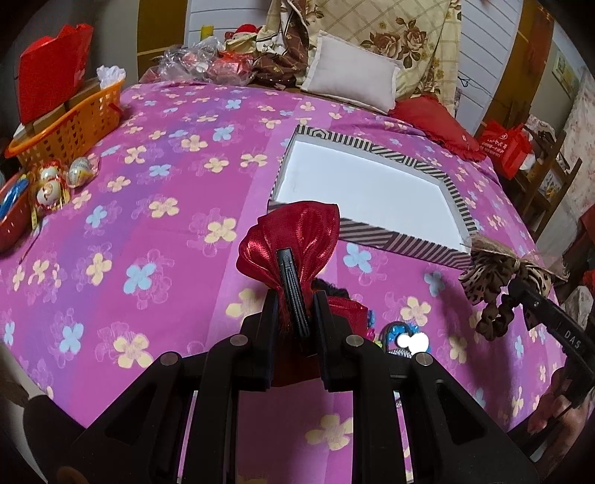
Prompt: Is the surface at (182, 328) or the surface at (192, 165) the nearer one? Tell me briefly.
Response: Looks like the surface at (182, 328).

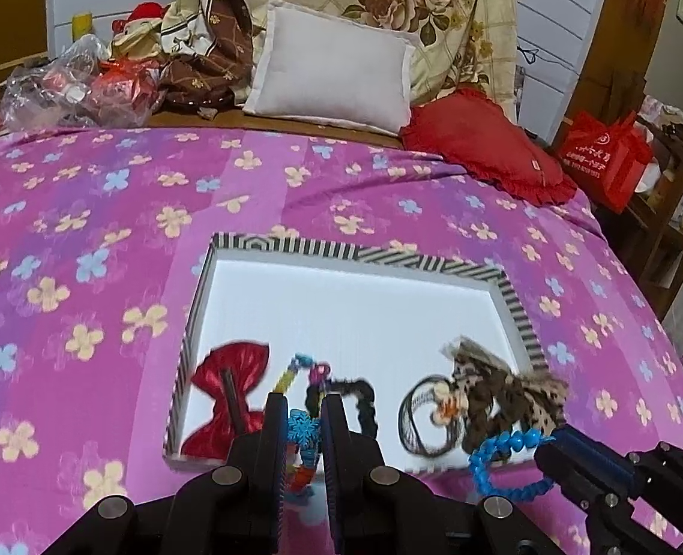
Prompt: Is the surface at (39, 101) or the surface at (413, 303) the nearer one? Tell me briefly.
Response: Looks like the surface at (413, 303).

